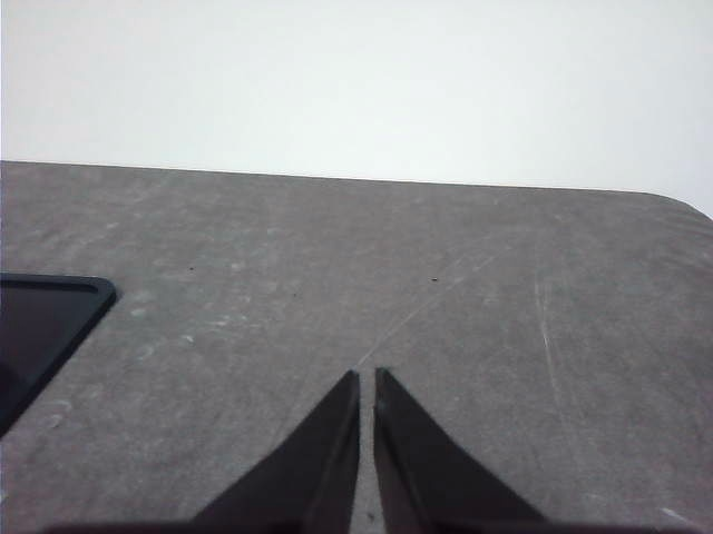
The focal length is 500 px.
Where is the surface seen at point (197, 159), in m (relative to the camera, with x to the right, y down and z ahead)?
(-0.235, -0.148, 0.705)

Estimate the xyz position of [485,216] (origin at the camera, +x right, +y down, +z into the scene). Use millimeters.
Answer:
(147, -61, 622)

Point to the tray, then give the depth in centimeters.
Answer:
(50, 317), 37.9 centimeters

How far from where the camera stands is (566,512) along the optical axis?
10.22 inches

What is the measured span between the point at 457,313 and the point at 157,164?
503 millimetres

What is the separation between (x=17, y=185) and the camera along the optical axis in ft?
2.06

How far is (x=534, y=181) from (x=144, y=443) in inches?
23.69

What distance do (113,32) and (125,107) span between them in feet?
0.30

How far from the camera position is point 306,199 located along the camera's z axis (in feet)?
2.09

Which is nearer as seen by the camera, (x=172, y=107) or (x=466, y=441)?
(x=466, y=441)

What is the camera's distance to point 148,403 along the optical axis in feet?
1.02

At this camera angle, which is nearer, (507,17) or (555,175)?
(507,17)

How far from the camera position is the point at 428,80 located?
651 mm

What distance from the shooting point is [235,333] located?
0.38 m

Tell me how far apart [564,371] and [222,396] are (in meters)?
0.24

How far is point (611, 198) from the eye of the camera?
707 millimetres

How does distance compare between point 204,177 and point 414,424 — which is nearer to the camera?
point 414,424

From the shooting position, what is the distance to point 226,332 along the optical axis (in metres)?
0.38
